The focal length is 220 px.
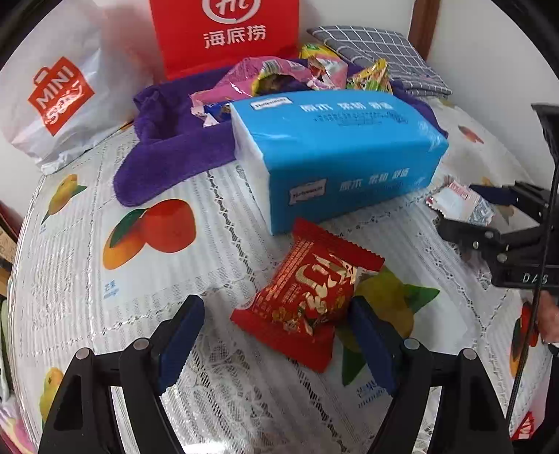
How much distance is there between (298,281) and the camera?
0.340 feet

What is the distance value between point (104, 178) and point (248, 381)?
9.39 inches

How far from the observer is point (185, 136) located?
155 millimetres

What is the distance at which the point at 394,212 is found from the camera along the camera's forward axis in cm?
15.7

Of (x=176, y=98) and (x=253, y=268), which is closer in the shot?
(x=253, y=268)

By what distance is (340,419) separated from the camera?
0.078 metres

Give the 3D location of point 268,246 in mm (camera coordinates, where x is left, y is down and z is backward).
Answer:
(7, 12, -140)

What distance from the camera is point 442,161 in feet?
0.670

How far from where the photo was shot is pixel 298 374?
0.095 m

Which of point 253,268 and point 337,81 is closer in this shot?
point 253,268

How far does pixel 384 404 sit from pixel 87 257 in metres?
0.230

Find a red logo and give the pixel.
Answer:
(61,100)

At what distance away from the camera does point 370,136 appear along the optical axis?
116mm

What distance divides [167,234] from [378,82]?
0.862ft

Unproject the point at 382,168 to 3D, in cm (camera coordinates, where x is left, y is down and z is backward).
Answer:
(-6.6, -3.8, -13.0)

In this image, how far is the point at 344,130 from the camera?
4.57 inches

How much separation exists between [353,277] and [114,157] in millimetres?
277

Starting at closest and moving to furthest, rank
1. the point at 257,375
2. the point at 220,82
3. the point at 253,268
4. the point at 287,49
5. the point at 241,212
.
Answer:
1. the point at 257,375
2. the point at 253,268
3. the point at 241,212
4. the point at 220,82
5. the point at 287,49
